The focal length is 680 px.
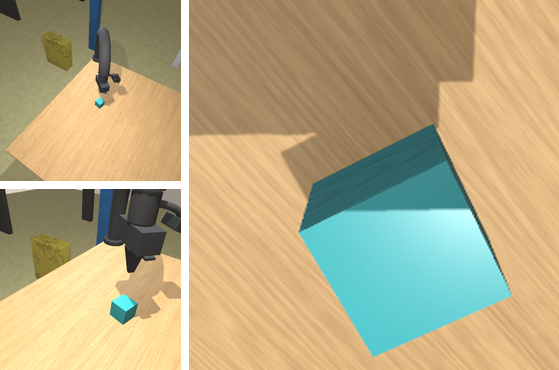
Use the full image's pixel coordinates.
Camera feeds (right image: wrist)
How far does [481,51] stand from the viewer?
0.215m

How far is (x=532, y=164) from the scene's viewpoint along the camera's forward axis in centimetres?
22.6

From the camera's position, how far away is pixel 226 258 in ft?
0.776

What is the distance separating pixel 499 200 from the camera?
23.0 centimetres
